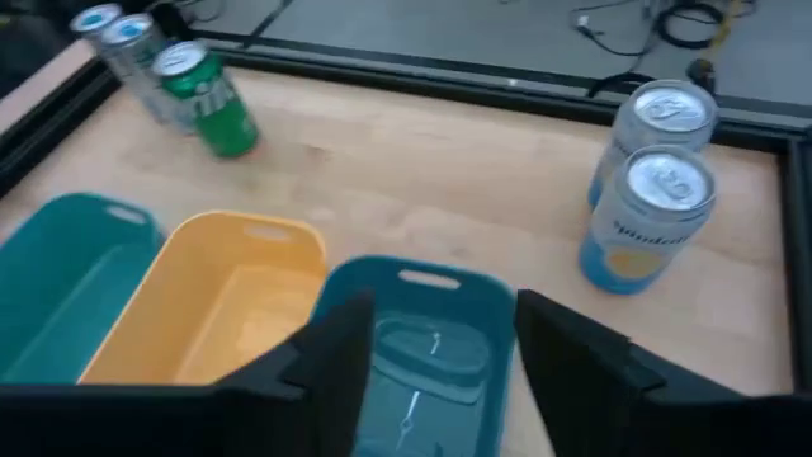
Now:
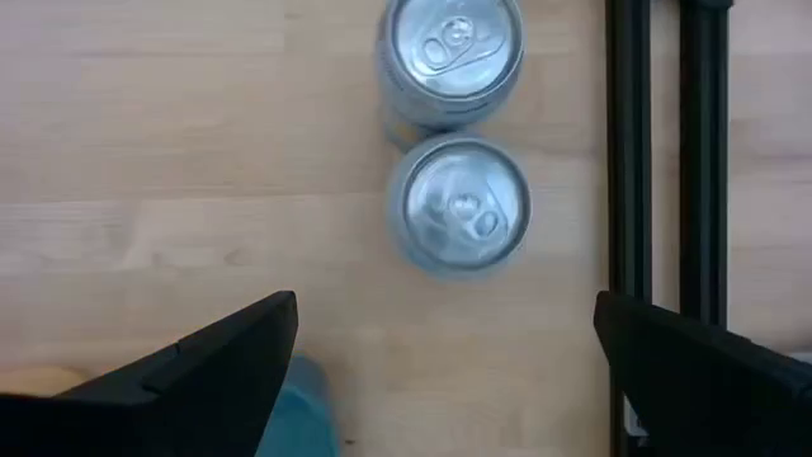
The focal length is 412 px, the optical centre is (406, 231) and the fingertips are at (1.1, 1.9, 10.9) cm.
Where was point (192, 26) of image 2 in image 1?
[480, 132]
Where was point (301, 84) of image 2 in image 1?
[538, 173]
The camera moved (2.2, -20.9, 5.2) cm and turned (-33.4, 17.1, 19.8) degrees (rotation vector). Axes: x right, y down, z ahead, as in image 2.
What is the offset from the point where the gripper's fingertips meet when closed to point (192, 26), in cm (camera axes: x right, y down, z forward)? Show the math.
Match in image 1: (480, 132)
Lens distortion: small
With the camera's turn undone = (480, 132) rotated by (33.4, -17.1, -19.8) degrees = (249, -213)
Shift in y = -213 - 26 = -239 px
Pixels from centre = -213 - 231 = -444 px
Depth = (focal length · move down - pixels from centre · move ahead) / shift = (412 · (-20.9) - (-444) · 5.2) / (-239) = (-8610.8 - (-2308.8)) / (-239) = -6302 / (-239) = 26.4 cm
Right of the camera ≈ -13.9 cm
Down from the camera ≈ -13.4 cm
Offset = (right, down, depth) - fingertips = (-13.9, -13.4, 26.4) - (1.1, 1.9, 10.9) = (-15.0, -15.3, 15.5) cm
Between the fingers? no
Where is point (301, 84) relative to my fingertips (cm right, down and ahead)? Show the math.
Match in image 1: (538, 173)
Lens distortion: small
With the camera's turn undone = (538, 173) rotated by (33.4, -17.1, -19.8) degrees = (346, -154)
Shift in y = -154 - 84 = -238 px
Pixels from centre = -154 - 231 = -385 px
Depth = (focal length · move down - pixels from centre · move ahead) / shift = (412 · (-20.9) - (-385) · 5.2) / (-238) = (-8610.8 - (-2002)) / (-238) = -6608.8 / (-238) = 27.8 cm
Right of the camera = (x - centre x) · depth / focal length = (301 - 406) · 27.8 / 412 = -7.1 cm
Down from the camera = (y - centre y) · depth / focal length = (84 - 231) · 27.8 / 412 = -9.9 cm
Offset = (right, down, depth) - fingertips = (-7.1, -9.9, 27.8) - (1.1, 1.9, 10.9) = (-8.2, -11.8, 16.9) cm
Between the fingers? no
